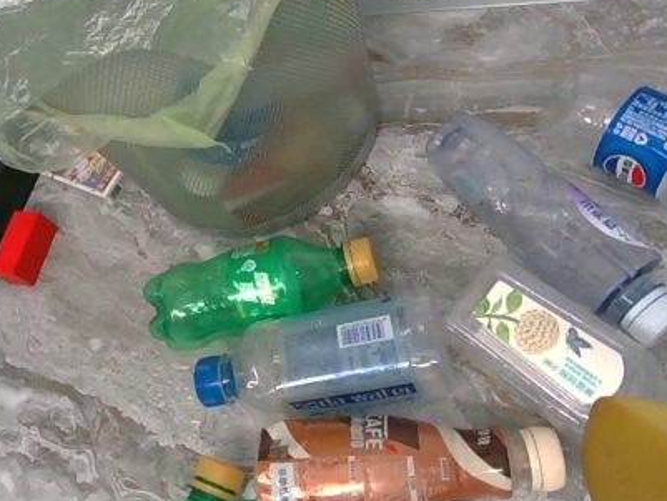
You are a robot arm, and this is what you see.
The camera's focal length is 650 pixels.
If a printed copy of the photo were rotated by 180 degrees twice, where would the dark blue label at 649,130 be, left or right?
Answer: Right
Which direction, right or left, would a camera pan that heads toward the dark blue label at 649,130?
Answer: Right
